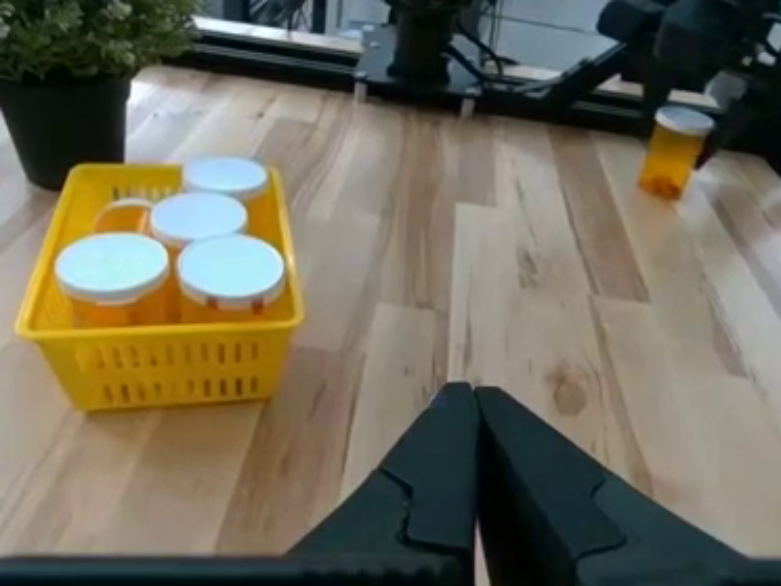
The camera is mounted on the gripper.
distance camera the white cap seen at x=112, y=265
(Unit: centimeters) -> 28.6 cm
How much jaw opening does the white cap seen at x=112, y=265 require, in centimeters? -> 4.5 cm
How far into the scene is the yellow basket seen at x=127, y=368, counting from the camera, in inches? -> 11.4 in
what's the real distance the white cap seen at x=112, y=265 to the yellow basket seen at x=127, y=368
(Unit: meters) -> 0.044 m
